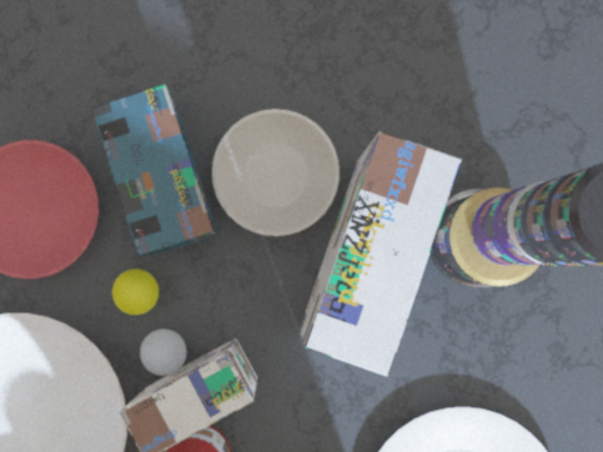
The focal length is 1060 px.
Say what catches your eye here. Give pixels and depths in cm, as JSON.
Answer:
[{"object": "ball", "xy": [135, 291], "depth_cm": 90.0}, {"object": "bowl", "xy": [275, 172], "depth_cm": 94.3}]

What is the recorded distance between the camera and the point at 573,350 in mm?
946

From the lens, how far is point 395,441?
36.26 inches

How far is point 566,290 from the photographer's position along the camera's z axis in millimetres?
948

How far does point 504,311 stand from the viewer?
0.95 meters

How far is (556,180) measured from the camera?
23.78 inches

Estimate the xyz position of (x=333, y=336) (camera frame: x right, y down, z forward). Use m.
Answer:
(0.022, 0.076, 0.735)

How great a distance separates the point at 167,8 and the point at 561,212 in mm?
509

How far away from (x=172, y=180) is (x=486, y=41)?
31.3 centimetres

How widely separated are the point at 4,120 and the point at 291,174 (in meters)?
0.26

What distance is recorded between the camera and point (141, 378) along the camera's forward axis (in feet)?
3.07

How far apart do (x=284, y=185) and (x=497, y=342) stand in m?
0.23

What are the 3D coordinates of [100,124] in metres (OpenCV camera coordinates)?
(-0.166, -0.084, 0.871)

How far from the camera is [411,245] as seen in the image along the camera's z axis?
73.9cm

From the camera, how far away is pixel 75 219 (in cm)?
93.5
